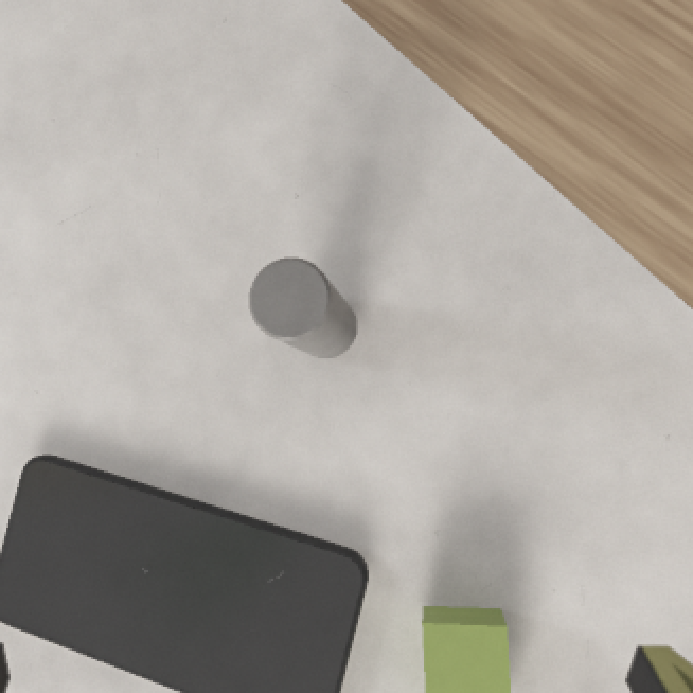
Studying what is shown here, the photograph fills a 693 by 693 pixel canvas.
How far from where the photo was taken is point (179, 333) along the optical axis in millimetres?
288

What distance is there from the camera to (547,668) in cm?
26.2

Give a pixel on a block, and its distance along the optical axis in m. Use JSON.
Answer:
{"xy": [467, 668], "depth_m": 0.244}

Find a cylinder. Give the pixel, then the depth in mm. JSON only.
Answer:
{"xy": [301, 308], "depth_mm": 207}

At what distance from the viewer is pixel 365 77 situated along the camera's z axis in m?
0.288

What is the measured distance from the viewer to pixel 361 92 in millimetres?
288

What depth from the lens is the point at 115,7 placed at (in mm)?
304

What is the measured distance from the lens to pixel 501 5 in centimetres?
28.5

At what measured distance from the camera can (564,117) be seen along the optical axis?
0.279 meters

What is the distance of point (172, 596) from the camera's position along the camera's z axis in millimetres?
271

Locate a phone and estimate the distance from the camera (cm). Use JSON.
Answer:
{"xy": [181, 594], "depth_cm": 27.1}

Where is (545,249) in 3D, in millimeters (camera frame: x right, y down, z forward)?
(71, -36, 275)
